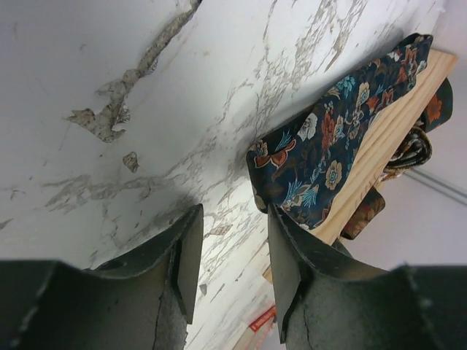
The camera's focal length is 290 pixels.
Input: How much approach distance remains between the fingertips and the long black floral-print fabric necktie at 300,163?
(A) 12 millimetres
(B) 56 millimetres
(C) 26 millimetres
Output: (C)
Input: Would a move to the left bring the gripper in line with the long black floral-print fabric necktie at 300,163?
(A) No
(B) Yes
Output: (A)
